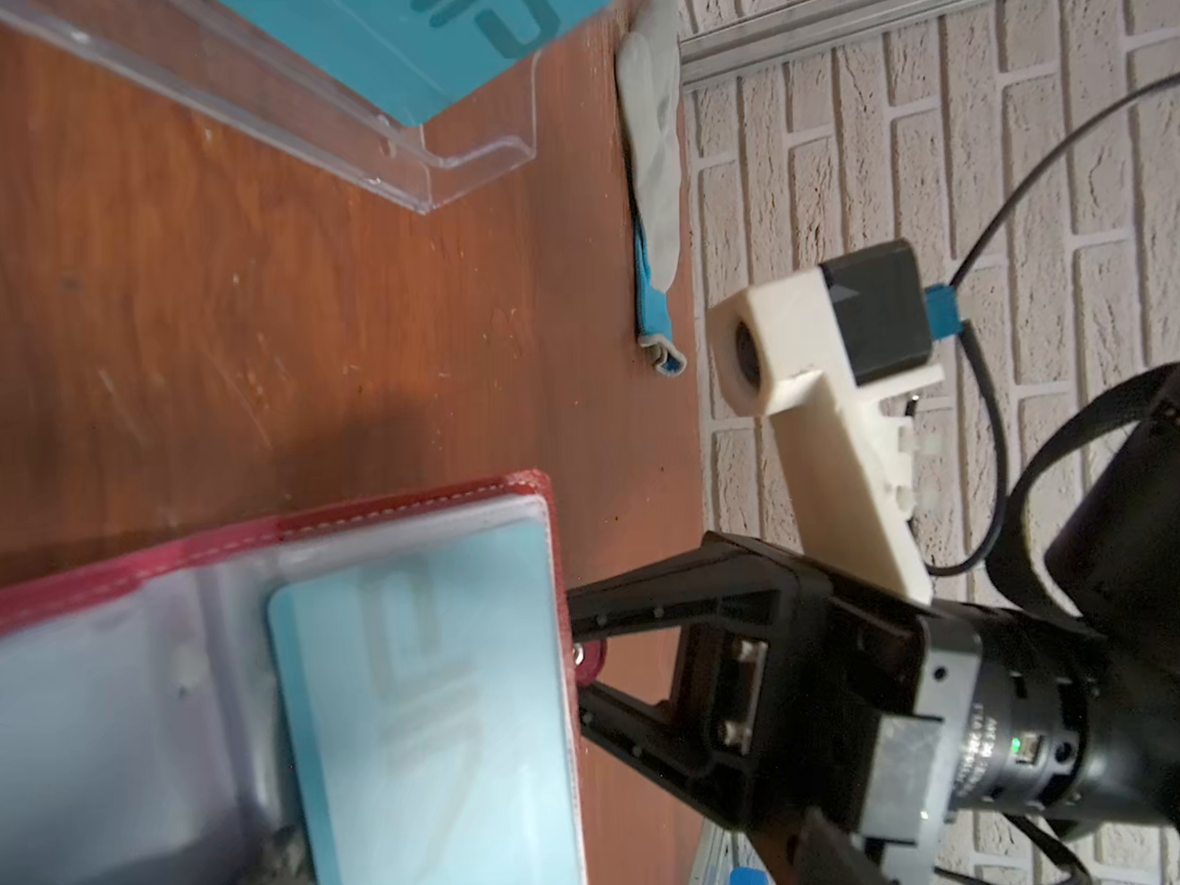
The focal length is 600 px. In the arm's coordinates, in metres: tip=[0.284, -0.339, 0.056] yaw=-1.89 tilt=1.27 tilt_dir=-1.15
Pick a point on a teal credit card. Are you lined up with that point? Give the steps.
Teal credit card: pixel (426, 739)
Where the gripper would land if lowered vertically: (449, 844)
Gap right in the picture ≈ -0.008 m
Gap up in the picture ≈ 0.016 m
Picture right, in the arm's axes = (cos(yaw), sin(yaw)) = (cos(-1.89), sin(-1.89)) = (-0.314, -0.949)
Picture up, in the arm's axes = (-sin(yaw), cos(yaw)) = (0.949, -0.314)
Move = gap right * picture right + gap up * picture up = -0.008 * (-0.314, -0.949) + 0.016 * (0.949, -0.314) = (0.018, 0.003) m
Goal = tip + move = (0.284, -0.339) + (0.018, 0.003) = (0.302, -0.336) m
Distance to move = sqrt(0.018^2 + 0.003^2) = 0.018 m
Lined up (within 0.02 m)? 0.018 < 0.02, so yes
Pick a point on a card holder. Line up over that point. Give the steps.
Card holder: pixel (132, 562)
Where the gripper would land if lowered vertically: (449, 844)
Gap right in the picture ≈ -0.044 m
Gap up in the picture ≈ 0.040 m
Picture right, in the arm's axes = (cos(yaw), sin(yaw)) = (cos(-1.89), sin(-1.89)) = (-0.314, -0.949)
Picture up, in the arm's axes = (-sin(yaw), cos(yaw)) = (0.949, -0.314)
Move = gap right * picture right + gap up * picture up = -0.044 * (-0.314, -0.949) + 0.040 * (0.949, -0.314) = (0.052, 0.029) m
Goal = tip + move = (0.284, -0.339) + (0.052, 0.029) = (0.336, -0.310) m
Distance to move = sqrt(0.052^2 + 0.029^2) = 0.060 m
Lined up before the move (within 0.02 m)? 0.060 >= 0.02, so no
